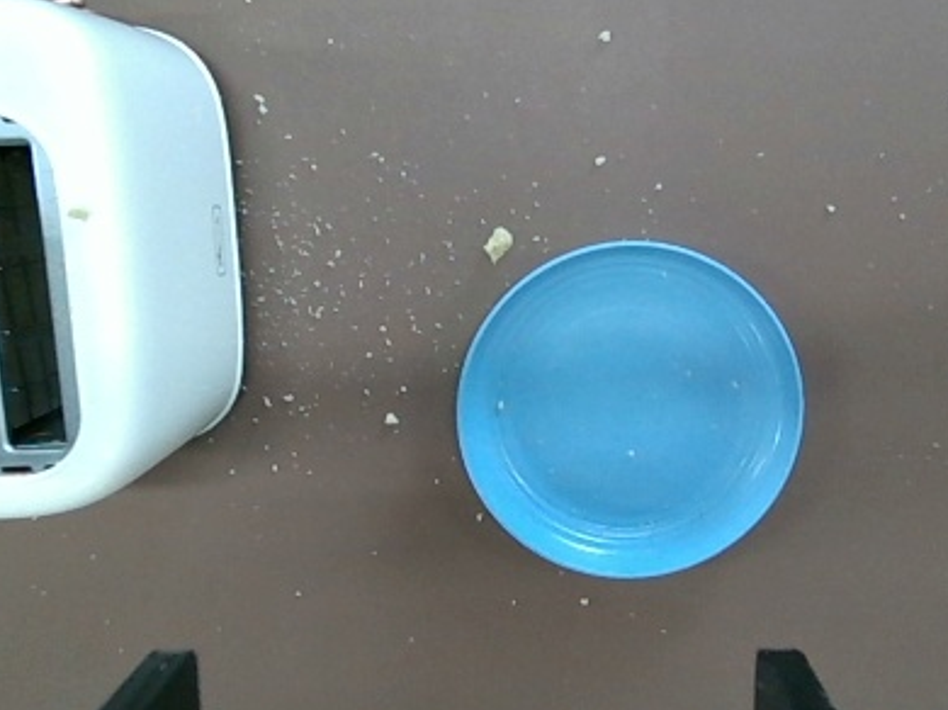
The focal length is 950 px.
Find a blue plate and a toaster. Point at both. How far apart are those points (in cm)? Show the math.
Blue plate: at (633, 378), depth: about 55.2 cm
Toaster: at (64, 132), depth: about 37.4 cm
Difference across the image: about 26.8 cm
Depth difference = 55.2 - 37.4 = 17.8 cm
Total distance = sqrt(difference across the image^2 + depth difference^2) = sqrt(26.8^2 + 17.8^2) = 32.2 cm
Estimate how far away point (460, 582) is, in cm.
57.6
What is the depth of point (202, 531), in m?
0.569
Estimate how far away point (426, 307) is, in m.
0.550
